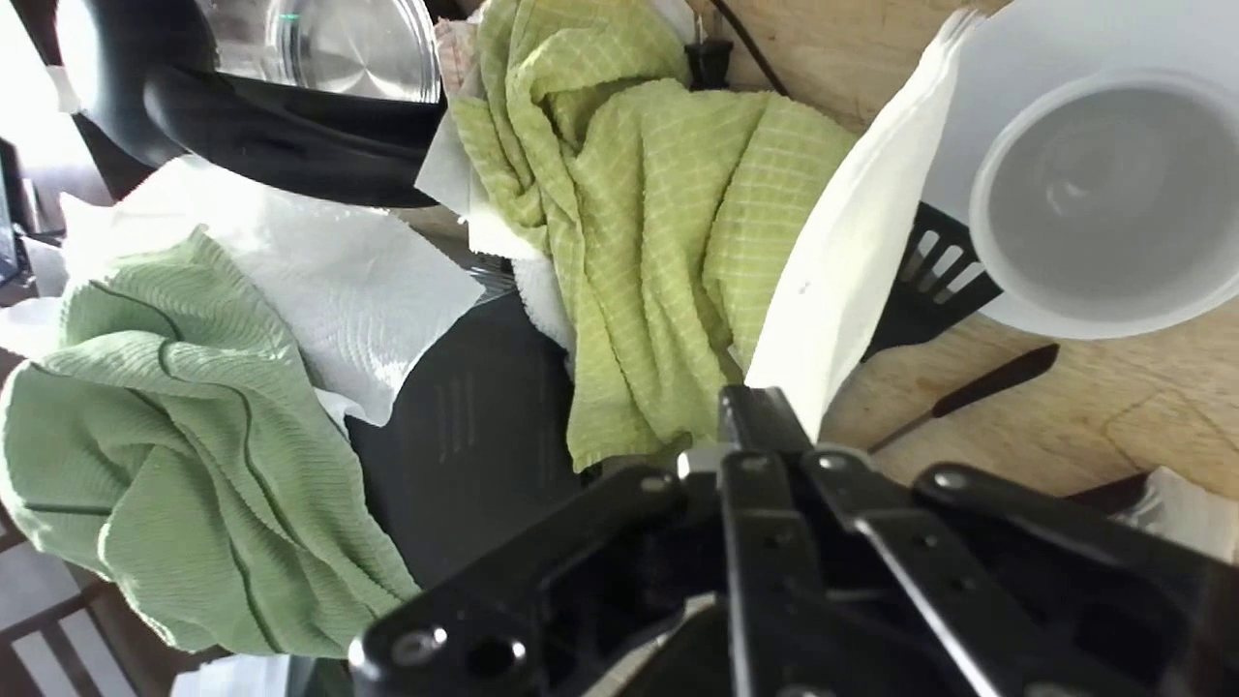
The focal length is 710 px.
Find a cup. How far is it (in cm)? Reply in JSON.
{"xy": [1103, 206], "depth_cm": 34.0}
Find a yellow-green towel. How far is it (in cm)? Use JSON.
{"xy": [655, 180], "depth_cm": 39.7}
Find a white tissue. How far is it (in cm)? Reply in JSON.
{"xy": [368, 291], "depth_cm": 36.6}
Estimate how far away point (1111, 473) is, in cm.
39.4
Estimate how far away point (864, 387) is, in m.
0.447
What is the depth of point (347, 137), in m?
0.376
